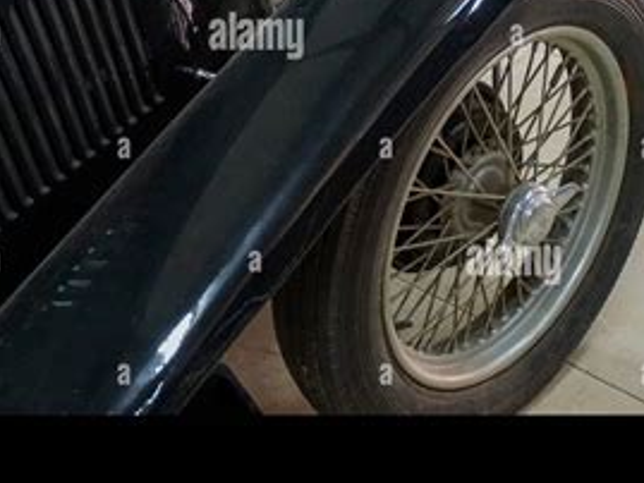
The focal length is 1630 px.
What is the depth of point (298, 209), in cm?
171.4
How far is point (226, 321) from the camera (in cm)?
166.5
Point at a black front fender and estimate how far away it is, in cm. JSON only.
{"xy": [278, 149], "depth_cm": 174.0}
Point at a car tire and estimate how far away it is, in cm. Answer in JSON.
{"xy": [369, 254], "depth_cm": 182.9}
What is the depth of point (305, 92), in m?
1.781
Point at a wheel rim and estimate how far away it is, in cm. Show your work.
Pixel: (503, 209)
Opposite edges: (422, 381), (590, 32)
Apparent size = √((590 - 422)² + (381 - 32)²) = 387 px
Physical size ≈ 51.4 cm
Depth = focal length × physical size / apparent size = 1630 × 51.4 / 387 = 216.5 cm
